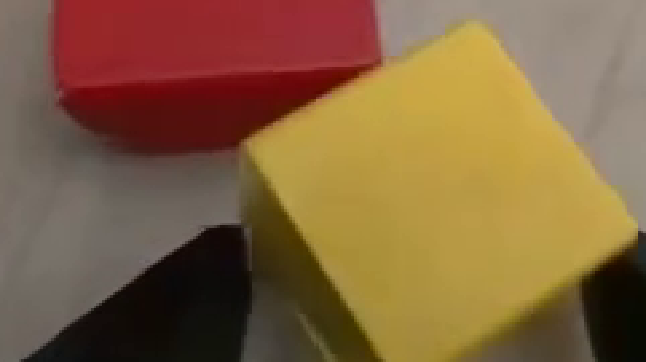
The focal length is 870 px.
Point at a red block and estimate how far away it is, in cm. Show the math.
Location: (215, 9)
Endpoints: (52, 23), (373, 4)
Size in pixels = √((373 - 52)² + (23 - 4)²) = 322 px
Real size ≈ 3.7 cm
Depth = focal length · real size / size in pixels = 870 · 3.7 / 322 = 10.0 cm
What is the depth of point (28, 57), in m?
0.118
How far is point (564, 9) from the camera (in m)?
0.130
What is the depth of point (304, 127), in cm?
8.4
